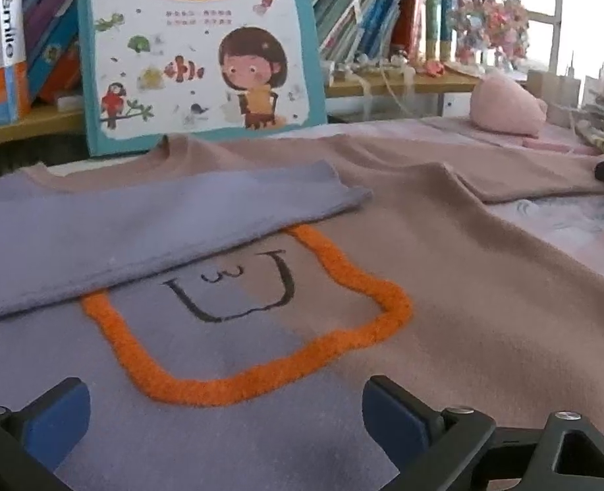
Operator: I need to know: is the point at (267, 194) nearer the camera than the point at (2, 261) is? True or false?
Robot: false
Operator: How far is the point at (548, 472) from where the picture was taken (inches)?
Robot: 2.7 inches
Operator: Distance from the point at (548, 472) to the point at (440, 445) (inches)?
Robot: 0.9 inches
